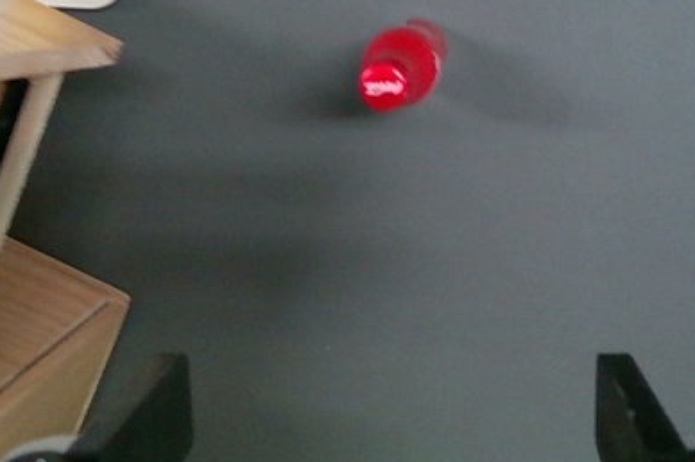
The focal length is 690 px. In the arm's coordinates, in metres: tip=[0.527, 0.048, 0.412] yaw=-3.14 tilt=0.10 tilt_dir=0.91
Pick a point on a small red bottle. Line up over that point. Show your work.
Small red bottle: pixel (403, 58)
Where the gripper would land: (451, 87)
Offset right in the picture ≈ -0.022 m
Offset up in the picture ≈ 0.042 m
Picture right, in the arm's axes = (cos(yaw), sin(yaw)) = (cos(-3.14), sin(-3.14)) = (-1.000, -0.002)
Picture up, in the arm's axes = (-sin(yaw), cos(yaw)) = (0.002, -1.000)
Move = offset right * picture right + offset up * picture up = -0.022 * (-1.000, -0.002) + 0.042 * (0.002, -1.000) = (0.022, -0.042) m
Goal = tip + move = (0.527, 0.048) + (0.022, -0.042) = (0.549, 0.006) m
Distance to move = sqrt(0.022^2 + (-0.042)^2) = 0.047 m
Lined up to begin with (within 0.02 m)? 0.047 >= 0.02, so no
